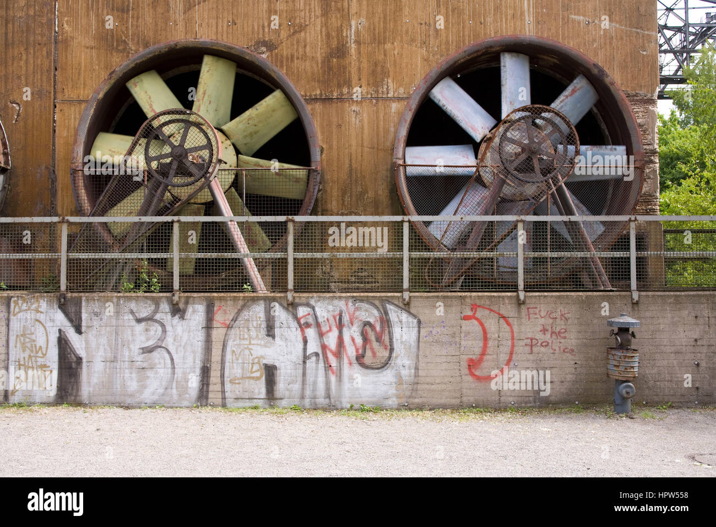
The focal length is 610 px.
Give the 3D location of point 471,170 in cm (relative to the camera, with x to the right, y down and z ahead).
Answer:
(186, -153, 991)

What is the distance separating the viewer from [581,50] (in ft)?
34.3

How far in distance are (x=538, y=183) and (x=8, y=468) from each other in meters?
7.01

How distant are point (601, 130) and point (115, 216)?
27.0ft

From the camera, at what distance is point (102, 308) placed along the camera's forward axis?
745 centimetres

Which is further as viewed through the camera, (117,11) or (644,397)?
(117,11)

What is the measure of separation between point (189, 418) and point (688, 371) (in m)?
6.02

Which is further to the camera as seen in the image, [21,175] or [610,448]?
[21,175]

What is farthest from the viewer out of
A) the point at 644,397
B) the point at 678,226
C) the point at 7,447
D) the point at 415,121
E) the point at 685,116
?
the point at 685,116

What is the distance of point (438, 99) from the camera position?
32.8 feet

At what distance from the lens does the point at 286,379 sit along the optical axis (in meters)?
7.32

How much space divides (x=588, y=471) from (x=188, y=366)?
461 cm

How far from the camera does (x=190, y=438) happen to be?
6000mm

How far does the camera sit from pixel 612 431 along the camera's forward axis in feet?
21.0

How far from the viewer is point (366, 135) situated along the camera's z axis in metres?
10.2

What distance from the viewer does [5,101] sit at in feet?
34.4

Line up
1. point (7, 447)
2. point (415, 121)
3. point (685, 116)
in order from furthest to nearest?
1. point (685, 116)
2. point (415, 121)
3. point (7, 447)

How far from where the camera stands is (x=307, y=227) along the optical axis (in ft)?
30.2

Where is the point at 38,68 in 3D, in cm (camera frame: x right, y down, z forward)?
(-552, -336, 1046)

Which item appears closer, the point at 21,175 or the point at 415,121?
the point at 21,175

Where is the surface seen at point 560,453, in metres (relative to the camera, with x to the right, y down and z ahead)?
(1.87, 1.75, 5.61)

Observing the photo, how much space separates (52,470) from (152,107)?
649cm

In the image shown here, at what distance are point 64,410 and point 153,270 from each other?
6.62 ft
